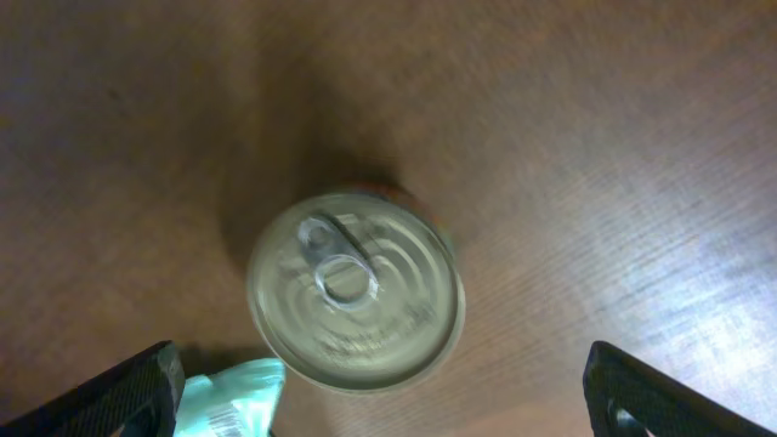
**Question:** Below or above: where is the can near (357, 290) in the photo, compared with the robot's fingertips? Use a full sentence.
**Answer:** The can near (357, 290) appears above the robot's fingertips in the photo.

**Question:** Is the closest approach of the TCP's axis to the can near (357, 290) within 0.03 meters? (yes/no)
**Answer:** Yes.

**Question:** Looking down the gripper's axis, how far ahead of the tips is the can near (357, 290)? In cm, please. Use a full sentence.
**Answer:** Ignoring sideways offset, the can near (357, 290) is ahead of the fingertips along the gripper's axis by 4.2 centimeters.

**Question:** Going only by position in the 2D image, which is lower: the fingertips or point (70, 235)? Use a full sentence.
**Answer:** In the 2D image, the fingertips appear lower than point (70, 235).

